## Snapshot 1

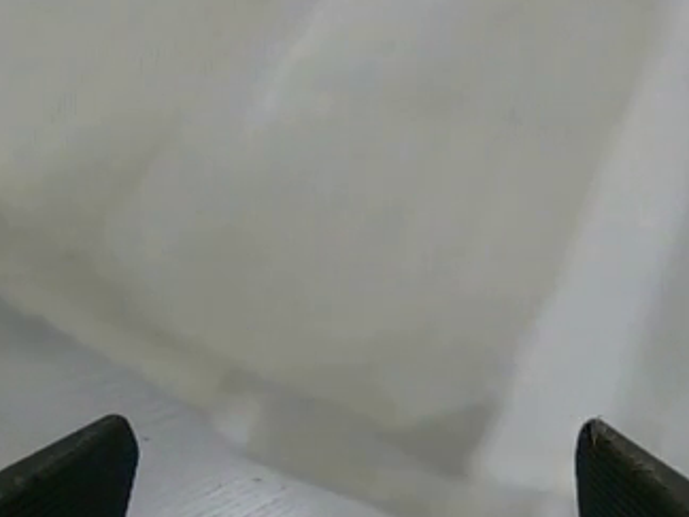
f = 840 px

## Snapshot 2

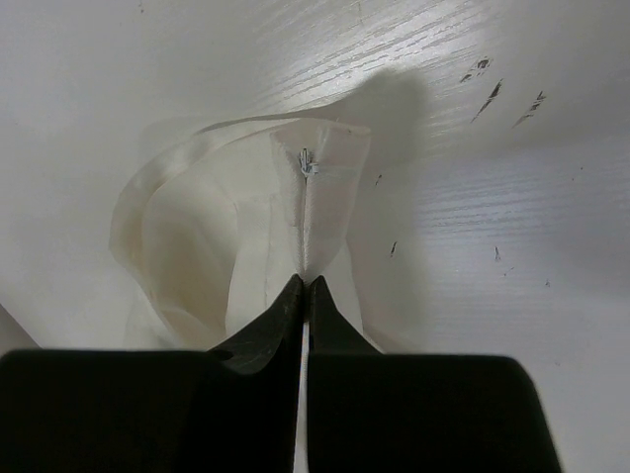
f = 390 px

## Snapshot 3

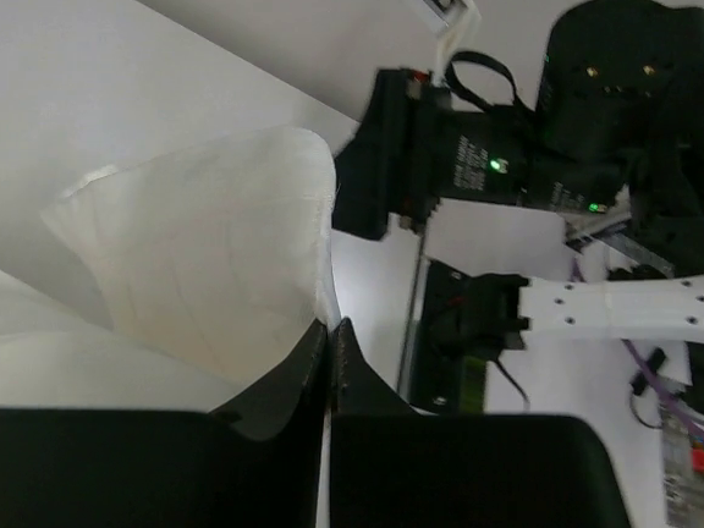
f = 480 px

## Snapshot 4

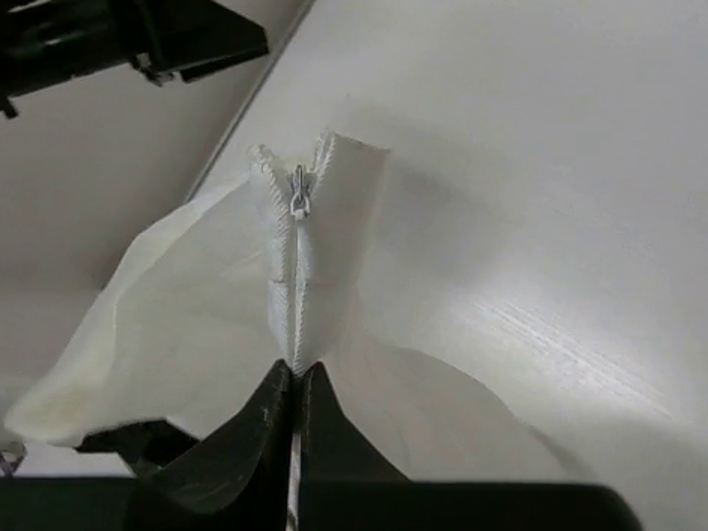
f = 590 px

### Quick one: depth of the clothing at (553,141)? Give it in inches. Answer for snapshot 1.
18.3

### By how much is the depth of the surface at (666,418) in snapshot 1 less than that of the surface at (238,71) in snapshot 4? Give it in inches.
15.8

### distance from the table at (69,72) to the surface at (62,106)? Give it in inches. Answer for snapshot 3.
1.8

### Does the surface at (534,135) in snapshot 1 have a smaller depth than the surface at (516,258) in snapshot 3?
Yes.

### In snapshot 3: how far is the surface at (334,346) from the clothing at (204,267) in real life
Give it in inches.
4.5

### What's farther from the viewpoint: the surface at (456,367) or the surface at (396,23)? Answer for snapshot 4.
surface at (396,23)

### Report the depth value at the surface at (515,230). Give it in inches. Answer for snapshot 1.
17.5

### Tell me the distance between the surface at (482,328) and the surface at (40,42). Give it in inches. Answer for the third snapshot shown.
22.1

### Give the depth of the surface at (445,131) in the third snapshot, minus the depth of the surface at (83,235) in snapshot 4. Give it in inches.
-21.0

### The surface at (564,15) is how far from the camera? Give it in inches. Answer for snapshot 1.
19.0

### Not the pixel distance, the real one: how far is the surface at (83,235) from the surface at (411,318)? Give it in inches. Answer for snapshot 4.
20.2

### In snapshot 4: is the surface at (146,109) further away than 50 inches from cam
No.

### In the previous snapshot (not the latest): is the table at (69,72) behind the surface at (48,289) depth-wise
Yes.

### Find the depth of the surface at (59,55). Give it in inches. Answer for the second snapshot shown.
9.0

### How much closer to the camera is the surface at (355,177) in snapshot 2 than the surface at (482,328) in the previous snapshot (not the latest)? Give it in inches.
13.7

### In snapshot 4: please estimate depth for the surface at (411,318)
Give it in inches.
22.9

